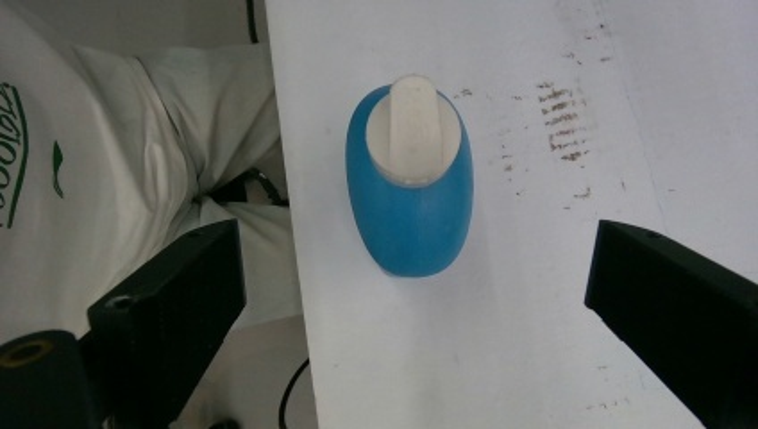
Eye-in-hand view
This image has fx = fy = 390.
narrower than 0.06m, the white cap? yes
